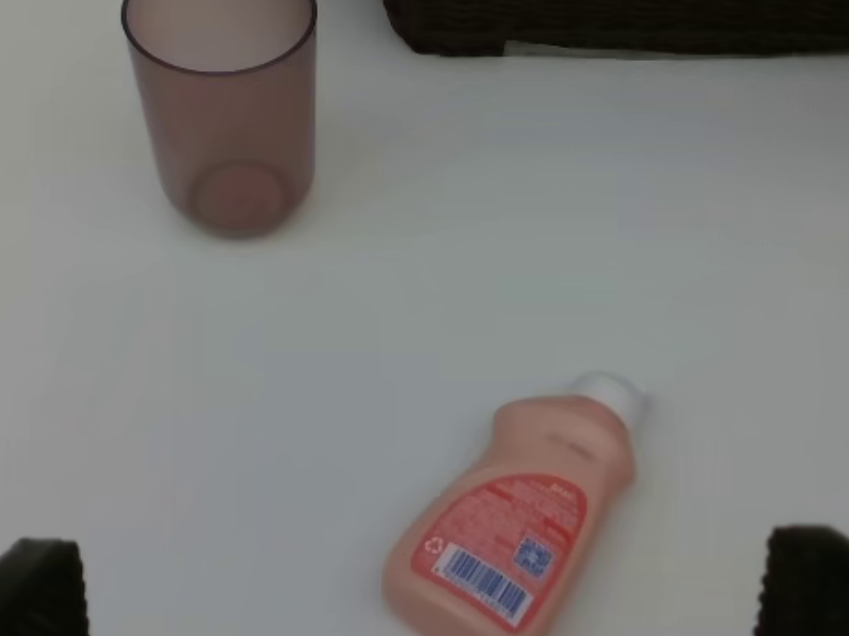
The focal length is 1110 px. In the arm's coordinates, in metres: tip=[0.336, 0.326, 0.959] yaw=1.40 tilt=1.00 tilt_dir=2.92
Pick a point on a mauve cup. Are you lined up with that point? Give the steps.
Mauve cup: at (220, 92)
Spot straight below the gripper: below the image
Error right in the image ≈ -0.048 m
Error up in the image ≈ 0.231 m
Image right, in the arm's axes = (cos(yaw), sin(yaw)) = (cos(1.40), sin(1.40)) = (0.170, 0.985)
Image up, in the arm's axes = (-sin(yaw), cos(yaw)) = (-0.985, 0.170)
Move = error right * image right + error up * image up = -0.048 * (0.170, 0.985) + 0.231 * (-0.985, 0.170) = (-0.236, -0.008) m
Goal = tip + move = (0.336, 0.326) + (-0.236, -0.008) = (0.100, 0.318) m
Length of the move = sqrt((-0.236)^2 + (-0.008)^2) = 0.236 m
Lined up (within 0.02 m)? 0.236 >= 0.02, so no
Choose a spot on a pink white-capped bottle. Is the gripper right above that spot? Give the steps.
Pink white-capped bottle: at (519, 532)
Spot straight below the gripper: below the image
Error right in the image ≈ 0.056 m
Error up in the image ≈ 0.096 m
Image right, in the arm's axes = (cos(yaw), sin(yaw)) = (cos(1.40), sin(1.40)) = (0.170, 0.985)
Image up, in the arm's axes = (-sin(yaw), cos(yaw)) = (-0.985, 0.170)
Move = error right * image right + error up * image up = 0.056 * (0.170, 0.985) + 0.096 * (-0.985, 0.170) = (-0.085, 0.071) m
Goal = tip + move = (0.336, 0.326) + (-0.085, 0.071) = (0.251, 0.397) m
Length of the move = sqrt((-0.085)^2 + 0.071^2) = 0.111 m
Lined up (within 0.02 m)? 0.111 >= 0.02, so no
